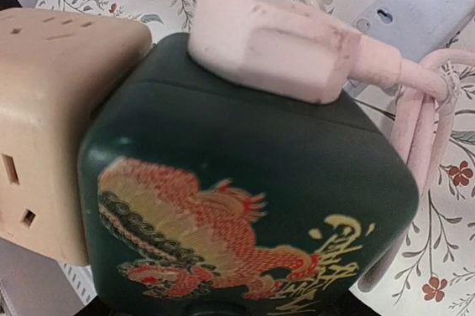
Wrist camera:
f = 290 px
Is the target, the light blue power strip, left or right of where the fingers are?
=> Right.
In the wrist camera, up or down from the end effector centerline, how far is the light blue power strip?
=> 3.5 inches up.
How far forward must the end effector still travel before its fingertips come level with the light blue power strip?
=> 2.6 inches.
